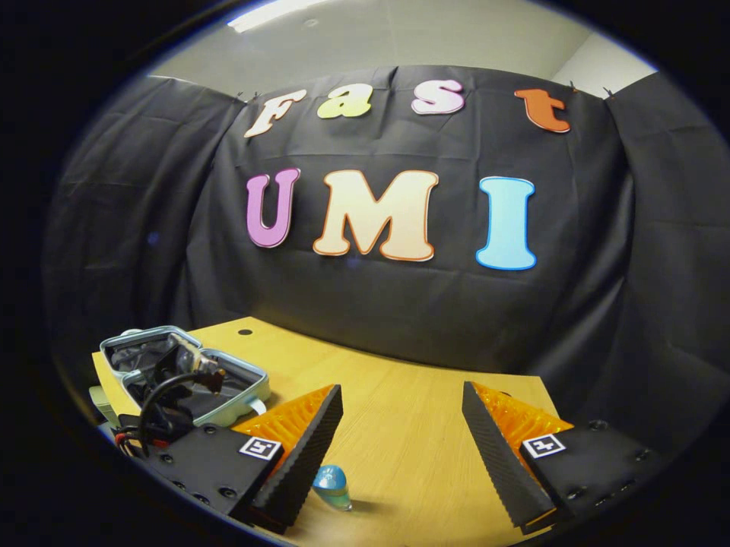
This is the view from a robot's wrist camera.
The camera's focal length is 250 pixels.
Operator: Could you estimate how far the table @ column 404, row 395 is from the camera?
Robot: approx. 532 mm
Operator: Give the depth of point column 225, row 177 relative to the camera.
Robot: approx. 926 mm
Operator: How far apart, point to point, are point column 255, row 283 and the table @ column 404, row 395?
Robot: approx. 695 mm
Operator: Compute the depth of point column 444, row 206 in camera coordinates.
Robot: approx. 644 mm
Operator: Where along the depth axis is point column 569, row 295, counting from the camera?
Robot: approx. 532 mm
